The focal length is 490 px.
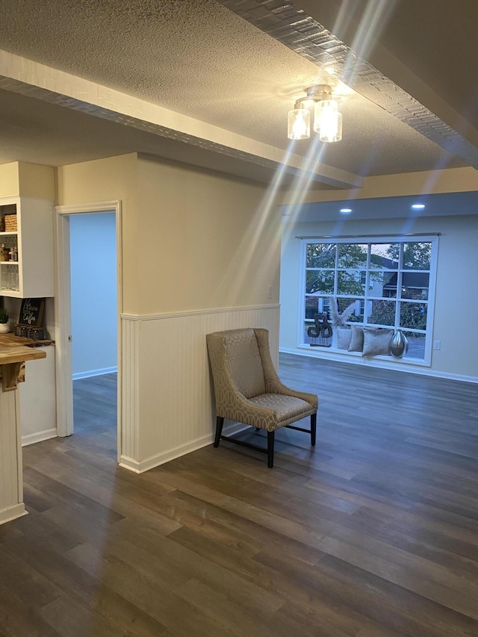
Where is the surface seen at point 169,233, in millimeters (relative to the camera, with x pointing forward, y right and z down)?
(3580, -508, -619)

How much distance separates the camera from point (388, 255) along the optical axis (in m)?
7.39

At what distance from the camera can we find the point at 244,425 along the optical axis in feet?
14.9

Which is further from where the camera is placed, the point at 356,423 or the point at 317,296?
the point at 317,296

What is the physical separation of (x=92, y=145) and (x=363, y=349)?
5.53 metres

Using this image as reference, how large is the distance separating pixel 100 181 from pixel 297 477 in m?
2.56

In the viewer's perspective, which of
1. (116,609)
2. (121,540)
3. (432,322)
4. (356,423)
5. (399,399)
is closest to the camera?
(116,609)

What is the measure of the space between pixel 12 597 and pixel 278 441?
2422mm

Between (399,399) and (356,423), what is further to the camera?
(399,399)

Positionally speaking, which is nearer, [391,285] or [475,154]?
[475,154]

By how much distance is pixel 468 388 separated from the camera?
6.15 metres

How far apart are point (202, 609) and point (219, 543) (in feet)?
1.70

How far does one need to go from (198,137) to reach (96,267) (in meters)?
3.91

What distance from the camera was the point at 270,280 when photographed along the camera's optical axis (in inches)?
186

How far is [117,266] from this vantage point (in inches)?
138

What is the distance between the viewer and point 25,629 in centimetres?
202

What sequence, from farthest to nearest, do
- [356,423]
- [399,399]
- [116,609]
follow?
[399,399]
[356,423]
[116,609]

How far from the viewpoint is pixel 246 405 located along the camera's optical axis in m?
3.71

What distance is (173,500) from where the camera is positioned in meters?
3.12

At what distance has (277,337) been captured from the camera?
16.1 feet

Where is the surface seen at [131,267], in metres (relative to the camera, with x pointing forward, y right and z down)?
(3.41, -0.75, -0.35)

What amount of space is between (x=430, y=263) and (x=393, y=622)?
5584mm

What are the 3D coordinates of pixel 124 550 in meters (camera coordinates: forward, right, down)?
(2.58, -0.60, 1.21)
